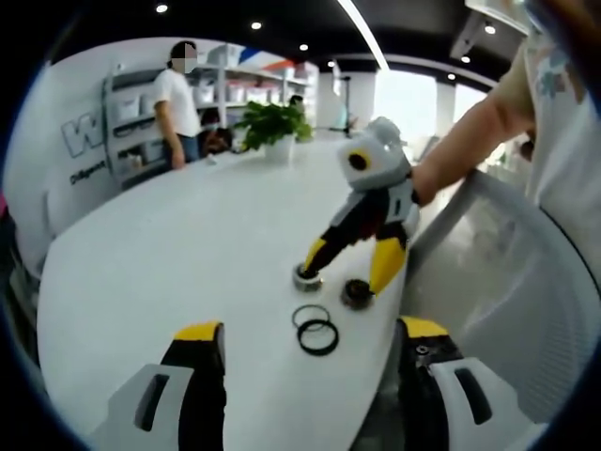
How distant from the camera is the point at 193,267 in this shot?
0.294 meters

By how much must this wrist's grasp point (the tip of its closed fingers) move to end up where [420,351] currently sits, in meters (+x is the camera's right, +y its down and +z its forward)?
(0.049, -0.003, -0.047)

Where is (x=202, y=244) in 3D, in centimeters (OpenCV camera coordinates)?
(-20.0, 2.6, 34.8)

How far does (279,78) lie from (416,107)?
3309 mm

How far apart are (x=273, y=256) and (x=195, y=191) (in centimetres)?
46.8

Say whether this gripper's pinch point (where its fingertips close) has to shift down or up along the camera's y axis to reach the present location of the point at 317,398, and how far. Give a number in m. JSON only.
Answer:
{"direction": "down", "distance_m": 0.100}

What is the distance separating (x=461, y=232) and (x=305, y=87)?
182.01 inches

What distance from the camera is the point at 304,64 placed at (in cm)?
309.8

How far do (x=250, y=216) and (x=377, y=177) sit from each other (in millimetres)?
311

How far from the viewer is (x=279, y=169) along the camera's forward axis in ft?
2.558

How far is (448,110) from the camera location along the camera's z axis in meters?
3.269

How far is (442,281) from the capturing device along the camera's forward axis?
248 millimetres

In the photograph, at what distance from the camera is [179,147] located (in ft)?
2.917

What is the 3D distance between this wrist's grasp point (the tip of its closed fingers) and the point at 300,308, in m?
0.128

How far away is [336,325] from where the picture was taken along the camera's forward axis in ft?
0.705

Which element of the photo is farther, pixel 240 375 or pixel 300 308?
pixel 300 308

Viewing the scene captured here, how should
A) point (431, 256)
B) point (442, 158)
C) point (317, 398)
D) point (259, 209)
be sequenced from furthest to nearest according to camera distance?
point (259, 209) > point (431, 256) > point (442, 158) > point (317, 398)

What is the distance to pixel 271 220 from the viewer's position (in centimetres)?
42.4

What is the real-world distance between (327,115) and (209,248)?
5152mm

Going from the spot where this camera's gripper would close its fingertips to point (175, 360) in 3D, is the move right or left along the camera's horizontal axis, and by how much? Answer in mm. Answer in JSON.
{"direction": "left", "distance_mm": 59}

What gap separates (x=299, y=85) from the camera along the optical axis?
339.9 cm

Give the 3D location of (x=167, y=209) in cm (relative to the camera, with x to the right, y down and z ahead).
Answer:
(-41.7, -6.7, 49.4)

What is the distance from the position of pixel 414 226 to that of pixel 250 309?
212 millimetres

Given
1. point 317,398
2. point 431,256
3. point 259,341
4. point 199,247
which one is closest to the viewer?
point 317,398

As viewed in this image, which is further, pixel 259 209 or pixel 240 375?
pixel 259 209

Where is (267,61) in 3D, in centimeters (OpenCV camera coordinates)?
(-73.8, -319.3, 270.3)

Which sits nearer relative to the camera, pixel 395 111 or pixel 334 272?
pixel 334 272
